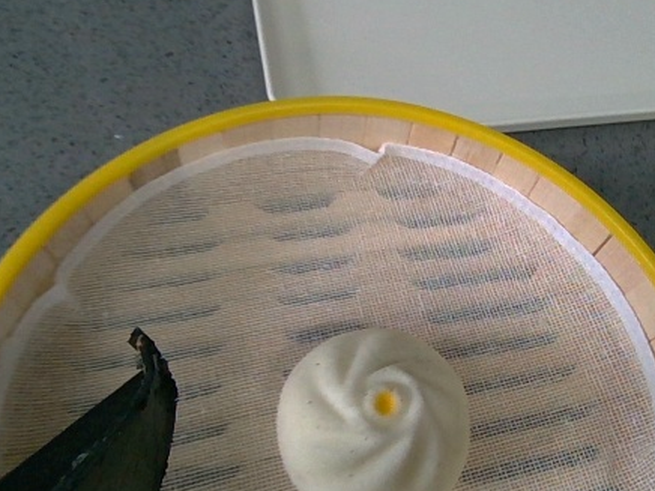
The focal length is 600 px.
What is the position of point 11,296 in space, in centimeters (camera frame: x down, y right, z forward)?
(1.5, -8.9, 17.4)

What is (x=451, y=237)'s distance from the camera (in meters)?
0.23

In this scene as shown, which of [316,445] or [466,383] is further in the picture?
[466,383]

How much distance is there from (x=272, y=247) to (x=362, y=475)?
0.09 m

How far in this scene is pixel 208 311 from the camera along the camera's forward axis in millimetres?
208

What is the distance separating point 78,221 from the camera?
0.19m

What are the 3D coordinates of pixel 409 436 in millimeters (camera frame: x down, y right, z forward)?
(50, 22, 156)

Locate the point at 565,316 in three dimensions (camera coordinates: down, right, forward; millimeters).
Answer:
(26, 86, 212)

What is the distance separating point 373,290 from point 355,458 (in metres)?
0.07

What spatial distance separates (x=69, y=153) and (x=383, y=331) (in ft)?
0.58

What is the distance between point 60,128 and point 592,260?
0.788 ft

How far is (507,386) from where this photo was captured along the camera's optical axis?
0.662ft

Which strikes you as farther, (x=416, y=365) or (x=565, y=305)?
(x=565, y=305)

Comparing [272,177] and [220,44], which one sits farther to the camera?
[220,44]

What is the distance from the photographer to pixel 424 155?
0.23m

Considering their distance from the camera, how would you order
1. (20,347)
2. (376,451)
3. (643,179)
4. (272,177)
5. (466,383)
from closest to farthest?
(376,451) → (20,347) → (466,383) → (272,177) → (643,179)

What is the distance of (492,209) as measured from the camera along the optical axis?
0.748 ft

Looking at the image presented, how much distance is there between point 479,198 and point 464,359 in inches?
2.48

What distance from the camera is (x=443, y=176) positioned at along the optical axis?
0.755 feet

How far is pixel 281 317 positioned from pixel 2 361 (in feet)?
0.28

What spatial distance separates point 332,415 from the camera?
0.529 ft

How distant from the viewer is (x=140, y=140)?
0.28 metres

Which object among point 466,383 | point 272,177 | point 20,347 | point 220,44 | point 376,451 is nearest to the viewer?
point 376,451
